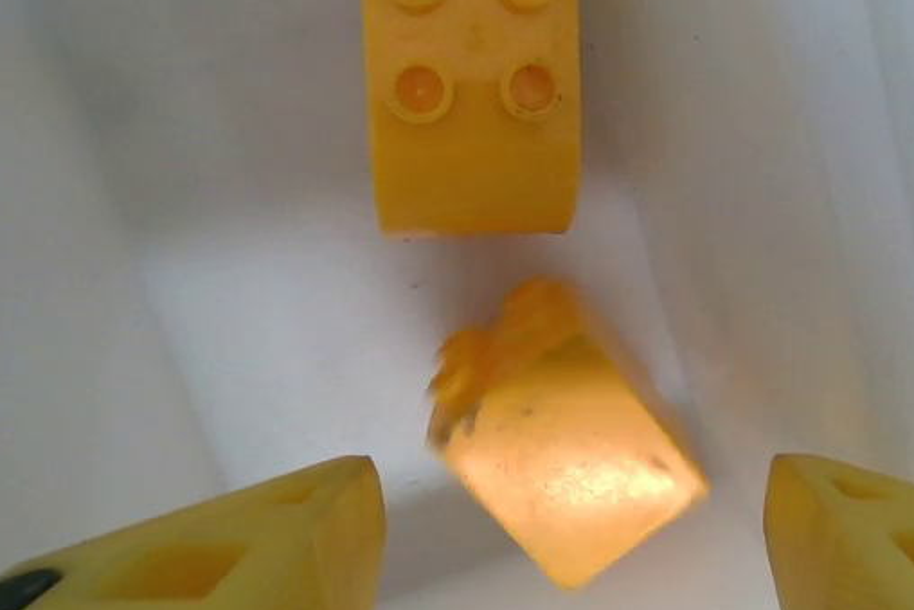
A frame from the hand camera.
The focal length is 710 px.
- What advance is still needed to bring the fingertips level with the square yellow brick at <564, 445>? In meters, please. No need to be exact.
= 0.02
